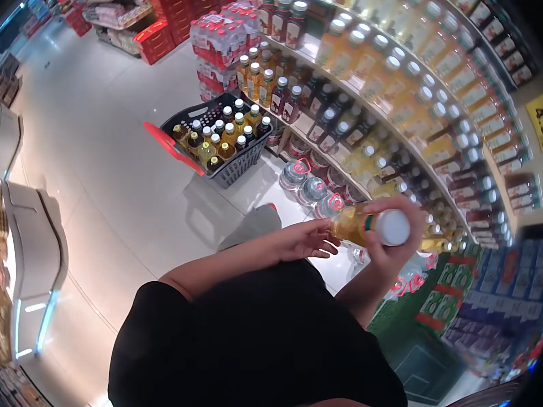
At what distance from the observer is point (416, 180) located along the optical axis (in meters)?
0.802

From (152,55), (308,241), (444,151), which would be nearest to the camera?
(308,241)

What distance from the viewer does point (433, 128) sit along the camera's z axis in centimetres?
52.7

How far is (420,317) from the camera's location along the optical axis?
1497mm

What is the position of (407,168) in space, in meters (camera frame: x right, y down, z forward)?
(0.621, -0.159, 0.796)

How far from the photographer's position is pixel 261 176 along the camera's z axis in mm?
1495

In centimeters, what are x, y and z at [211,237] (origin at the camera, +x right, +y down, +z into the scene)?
(-40.4, 22.8, 135.3)

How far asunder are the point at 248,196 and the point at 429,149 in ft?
3.733

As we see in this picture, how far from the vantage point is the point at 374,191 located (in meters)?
1.004

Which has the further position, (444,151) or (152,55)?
(152,55)

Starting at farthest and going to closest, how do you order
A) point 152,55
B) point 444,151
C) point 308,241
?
point 152,55, point 444,151, point 308,241

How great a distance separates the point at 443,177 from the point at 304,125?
71.8cm

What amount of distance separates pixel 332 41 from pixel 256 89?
20.14 inches

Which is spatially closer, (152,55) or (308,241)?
(308,241)

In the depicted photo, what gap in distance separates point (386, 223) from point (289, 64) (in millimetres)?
930

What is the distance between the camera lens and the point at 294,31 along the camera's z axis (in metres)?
0.514

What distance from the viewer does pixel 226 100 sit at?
1075mm

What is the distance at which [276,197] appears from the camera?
58.68 inches

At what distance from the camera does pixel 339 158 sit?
3.323ft

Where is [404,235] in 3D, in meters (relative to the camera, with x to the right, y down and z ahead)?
(0.144, 0.034, 0.191)

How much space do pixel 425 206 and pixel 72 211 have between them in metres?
2.385

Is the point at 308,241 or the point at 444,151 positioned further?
the point at 444,151

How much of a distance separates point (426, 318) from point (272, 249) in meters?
2.226
